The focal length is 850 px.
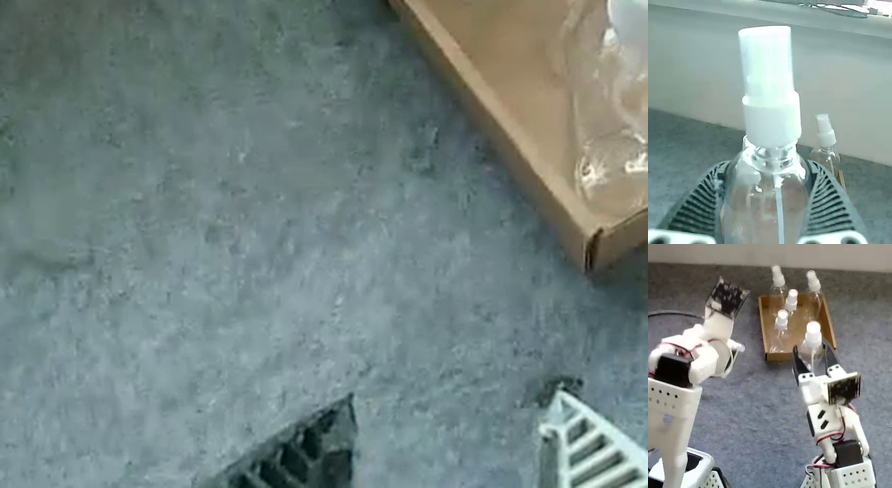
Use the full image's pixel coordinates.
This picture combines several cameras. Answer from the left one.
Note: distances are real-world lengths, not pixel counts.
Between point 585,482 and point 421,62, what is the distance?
249 millimetres

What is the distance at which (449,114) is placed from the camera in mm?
321

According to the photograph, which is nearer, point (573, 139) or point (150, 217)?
point (573, 139)

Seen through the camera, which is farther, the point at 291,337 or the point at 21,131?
the point at 21,131

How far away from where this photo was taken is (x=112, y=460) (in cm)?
31.2

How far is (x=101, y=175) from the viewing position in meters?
0.351

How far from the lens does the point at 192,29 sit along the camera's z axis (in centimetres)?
36.2

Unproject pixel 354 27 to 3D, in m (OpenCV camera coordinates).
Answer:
(0.013, -0.085, 0.344)

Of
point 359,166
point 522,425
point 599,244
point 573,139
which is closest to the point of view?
point 599,244

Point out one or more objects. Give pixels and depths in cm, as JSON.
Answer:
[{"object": "capped bottle", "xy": [645, 54], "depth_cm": 20.1}]

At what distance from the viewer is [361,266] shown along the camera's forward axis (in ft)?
1.022

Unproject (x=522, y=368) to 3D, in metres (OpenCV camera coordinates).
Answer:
(0.067, 0.042, 0.285)

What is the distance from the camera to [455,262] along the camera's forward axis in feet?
0.994

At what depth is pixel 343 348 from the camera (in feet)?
0.995

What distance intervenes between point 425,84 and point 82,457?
0.616 feet

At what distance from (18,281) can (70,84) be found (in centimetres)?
8.5

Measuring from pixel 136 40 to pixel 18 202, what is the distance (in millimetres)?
82

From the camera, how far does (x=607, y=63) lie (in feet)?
0.704
